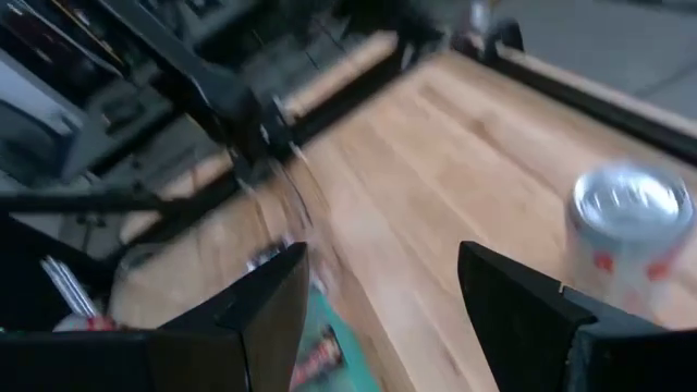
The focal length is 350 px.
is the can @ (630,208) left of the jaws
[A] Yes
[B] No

[B] No

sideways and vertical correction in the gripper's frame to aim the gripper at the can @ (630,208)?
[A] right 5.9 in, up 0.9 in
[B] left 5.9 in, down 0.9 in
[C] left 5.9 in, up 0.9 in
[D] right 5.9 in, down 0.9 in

[D] right 5.9 in, down 0.9 in

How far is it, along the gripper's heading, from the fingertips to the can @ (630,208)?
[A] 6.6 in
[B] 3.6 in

[B] 3.6 in

